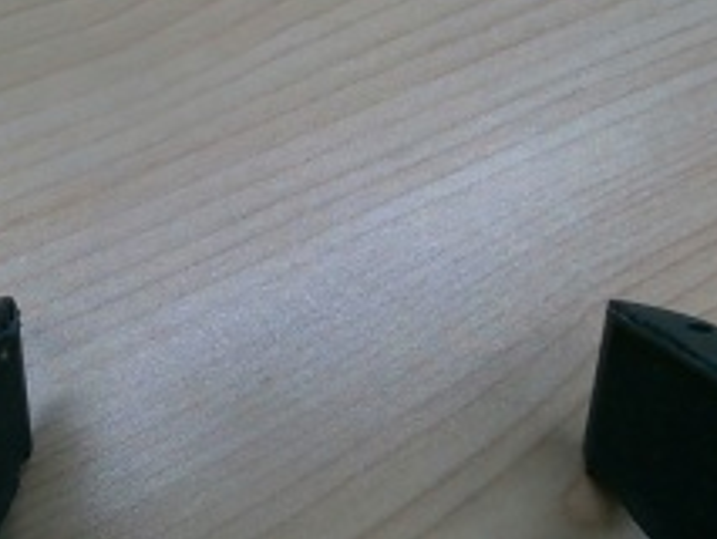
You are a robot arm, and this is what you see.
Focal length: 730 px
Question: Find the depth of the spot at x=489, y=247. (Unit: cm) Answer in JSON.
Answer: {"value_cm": 12.5}

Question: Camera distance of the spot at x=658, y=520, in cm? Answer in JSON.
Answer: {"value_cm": 8.5}

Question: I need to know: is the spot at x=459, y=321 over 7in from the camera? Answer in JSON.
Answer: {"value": false}

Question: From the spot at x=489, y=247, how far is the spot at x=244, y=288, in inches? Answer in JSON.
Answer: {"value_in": 1.6}

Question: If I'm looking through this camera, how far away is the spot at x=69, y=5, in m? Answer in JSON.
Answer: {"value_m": 0.141}

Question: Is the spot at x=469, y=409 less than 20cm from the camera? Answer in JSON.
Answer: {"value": true}

